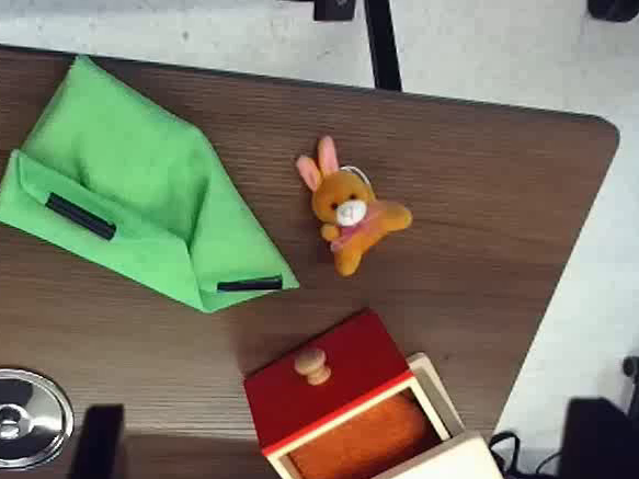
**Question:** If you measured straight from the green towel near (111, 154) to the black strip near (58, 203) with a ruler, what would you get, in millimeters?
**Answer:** Roughly 46 mm

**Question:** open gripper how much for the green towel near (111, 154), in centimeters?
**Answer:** Roughly 10.2 cm

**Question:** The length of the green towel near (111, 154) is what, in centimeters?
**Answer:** Roughly 17.3 cm

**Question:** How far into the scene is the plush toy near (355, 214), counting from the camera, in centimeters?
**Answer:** Roughly 50.1 cm

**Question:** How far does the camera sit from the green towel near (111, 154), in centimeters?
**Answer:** Roughly 49.7 cm

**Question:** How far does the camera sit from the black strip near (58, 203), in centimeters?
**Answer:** Roughly 48.5 cm

